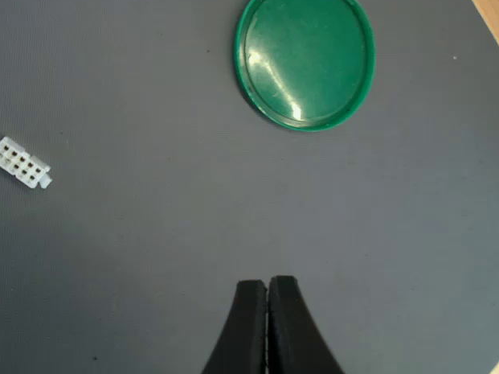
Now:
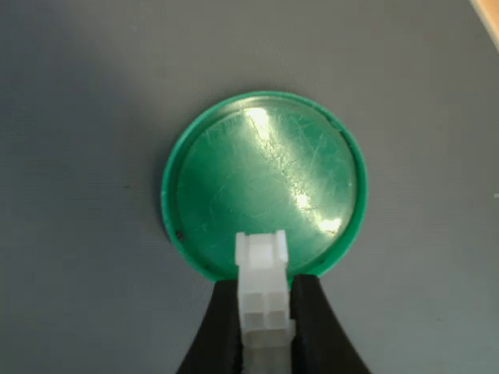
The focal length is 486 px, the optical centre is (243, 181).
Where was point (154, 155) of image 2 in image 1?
[231, 23]
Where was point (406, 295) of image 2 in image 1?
[408, 133]
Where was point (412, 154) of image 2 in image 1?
[401, 24]
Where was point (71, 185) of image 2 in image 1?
[172, 46]
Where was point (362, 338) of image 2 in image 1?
[383, 169]
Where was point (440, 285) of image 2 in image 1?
[429, 124]
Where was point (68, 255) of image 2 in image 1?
[172, 103]
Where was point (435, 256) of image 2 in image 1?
[423, 102]
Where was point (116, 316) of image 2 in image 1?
[209, 155]
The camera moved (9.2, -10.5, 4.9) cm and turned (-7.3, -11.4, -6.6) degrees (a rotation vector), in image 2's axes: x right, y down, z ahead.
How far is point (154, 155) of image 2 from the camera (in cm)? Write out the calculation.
Same point in image 1: (231, 23)
Lens distortion: small
Without the rotation = (231, 23) rotated by (7.3, 11.4, 6.6) degrees = (354, -47)
Shift in y = -47 - 155 = -202 px
Pixels from centre = -47 - 181 = -228 px
Depth = (focal length × move down - pixels from centre × move ahead) / shift = (486 × (-10.5) - (-228) × 4.9) / (-202) = (-5103 - (-1117.2)) / (-202) = -3985.8 / (-202) = 19.7 cm
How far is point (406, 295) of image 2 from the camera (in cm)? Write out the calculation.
Same point in image 1: (408, 133)
Lens distortion: small
Without the rotation = (408, 133) rotated by (7.3, 11.4, 6.6) degrees = (539, 89)
Shift in y = 89 - 295 = -206 px
Pixels from centre = 89 - 181 = -92 px
Depth = (focal length × move down - pixels from centre × move ahead) / shift = (486 × (-10.5) - (-92) × 4.9) / (-206) = (-5103 - (-450.8)) / (-206) = -4652.2 / (-206) = 22.6 cm
